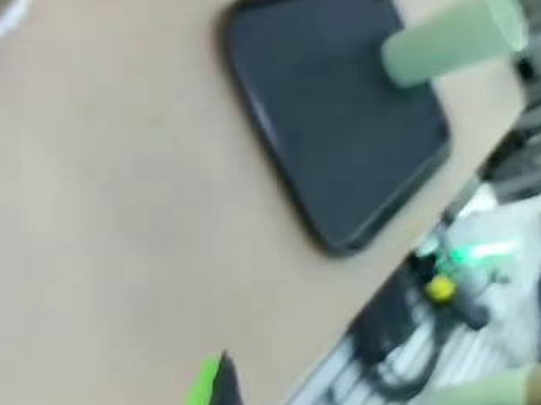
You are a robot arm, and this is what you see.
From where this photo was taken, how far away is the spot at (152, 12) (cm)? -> 45.4 cm.
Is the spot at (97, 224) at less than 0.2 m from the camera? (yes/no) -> No.
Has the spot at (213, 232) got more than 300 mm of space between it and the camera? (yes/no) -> Yes.
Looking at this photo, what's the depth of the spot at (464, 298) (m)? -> 0.896 m.
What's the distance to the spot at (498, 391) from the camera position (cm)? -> 75.3 cm.
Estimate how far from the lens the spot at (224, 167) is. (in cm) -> 47.2 cm.
